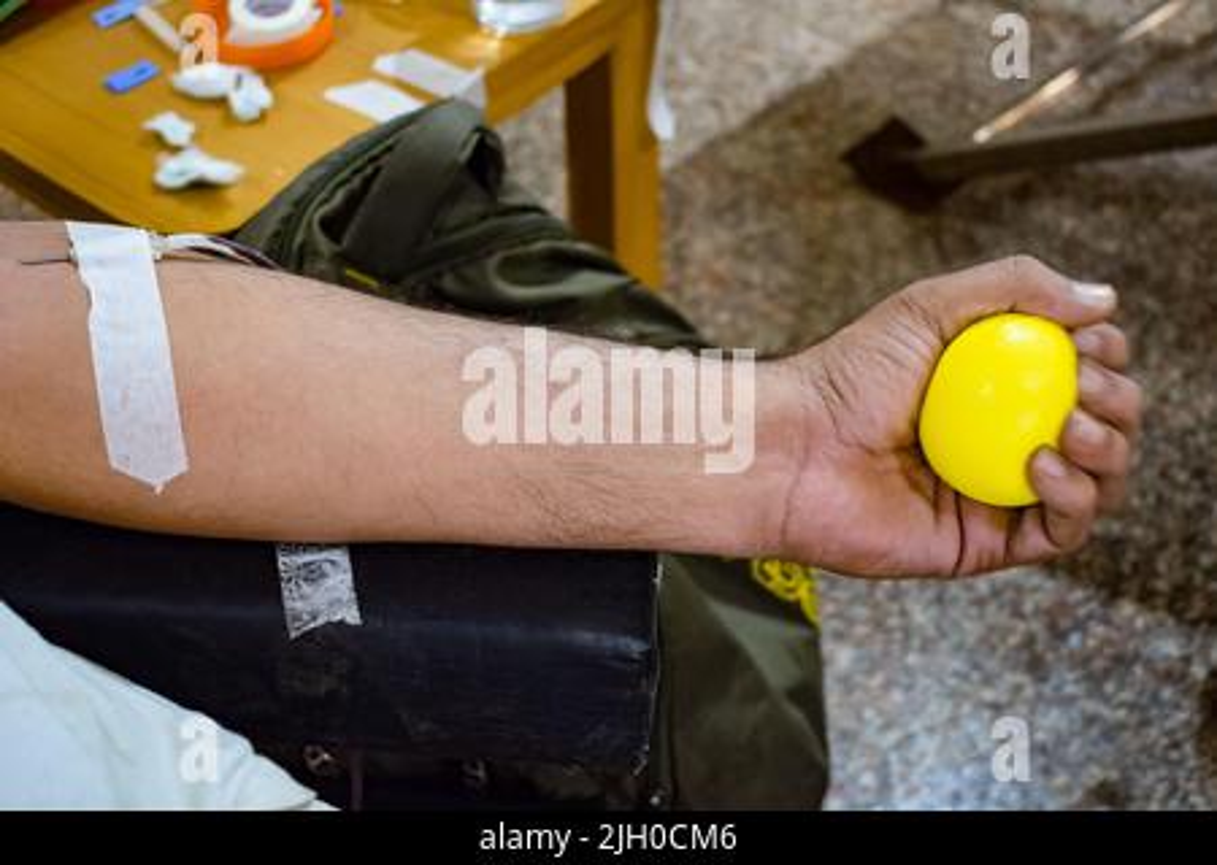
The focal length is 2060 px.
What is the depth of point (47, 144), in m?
0.804
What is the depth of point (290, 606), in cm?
62.4
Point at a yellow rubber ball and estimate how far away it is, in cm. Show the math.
Position in the image: (999, 406)
Edges: (964, 493), (1034, 317)
Apparent size = sqrt((1034 - 964)^2 + (493 - 317)^2) = 189 px
True size ≈ 6.0 cm
Depth = focal length * true size / apparent size = 2060 * 6.0 / 189 = 65.4 cm
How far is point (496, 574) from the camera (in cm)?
63.4
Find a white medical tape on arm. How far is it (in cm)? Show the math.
Position in the image: (131, 352)
Edges: (106, 225), (158, 490)
Apparent size = sqrt((158 - 106)^2 + (490 - 225)^2) = 270 px
True size ≈ 8.4 cm
Depth = focal length * true size / apparent size = 2060 * 8.4 / 270 = 64.1 cm
